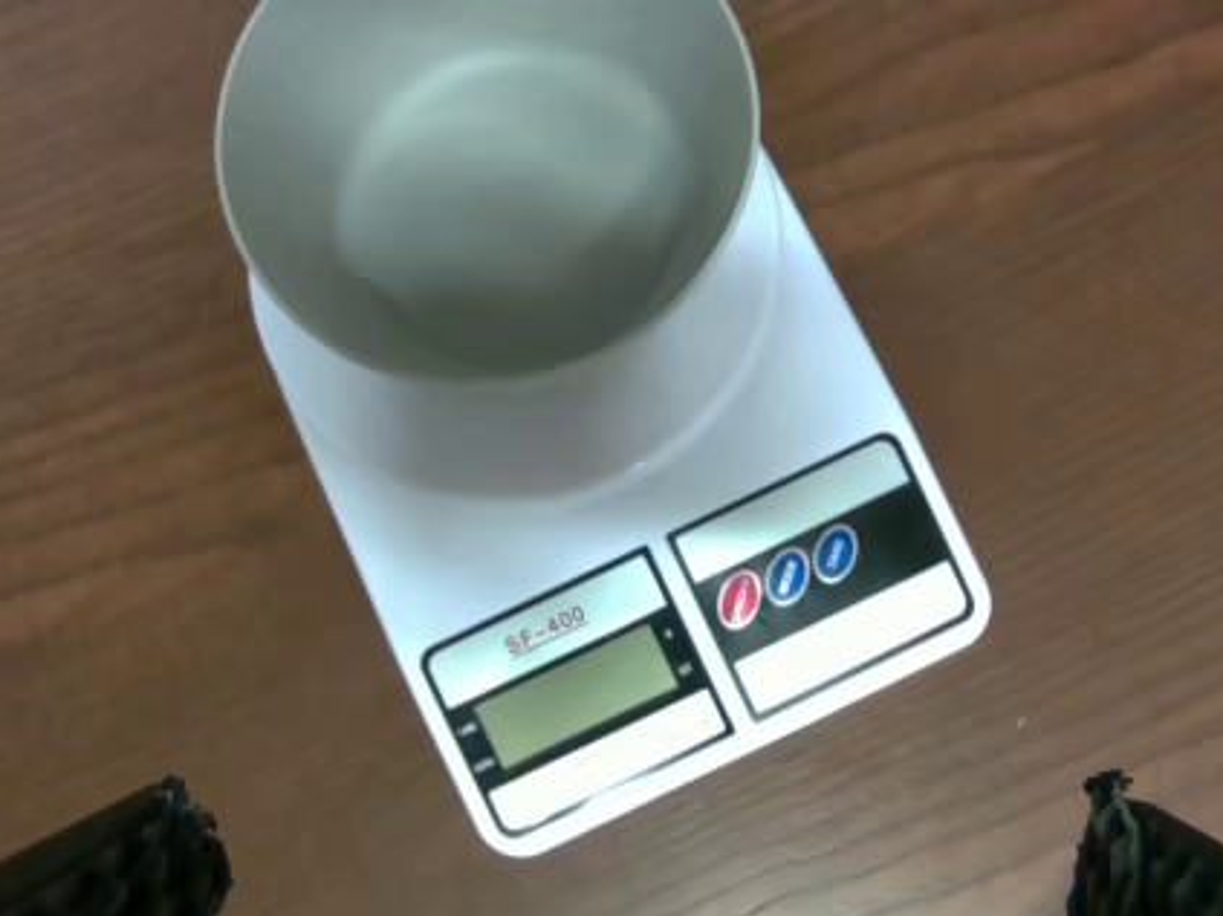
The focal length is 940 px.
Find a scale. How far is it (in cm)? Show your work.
Pixel: (663, 553)
Edges: (365, 584), (869, 344)
Span in pixels = √((869 - 365)² + (584 - 344)²) = 558 px
Actual span ≈ 15.1 cm
Depth = focal length · actual span / span in pixels = 940 · 15.1 / 558 = 25.4 cm
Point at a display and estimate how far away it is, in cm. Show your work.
Pixel: (611, 677)
Edges: (491, 737), (663, 654)
Span in pixels = √((663 - 491)² + (737 - 654)²) = 191 px
Actual span ≈ 5.1 cm
Depth = focal length · actual span / span in pixels = 940 · 5.1 / 191 = 25.1 cm
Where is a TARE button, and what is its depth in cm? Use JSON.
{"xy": [784, 579], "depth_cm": 25.4}
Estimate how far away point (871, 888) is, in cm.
26.0
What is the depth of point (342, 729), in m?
0.269
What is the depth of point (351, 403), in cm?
24.3
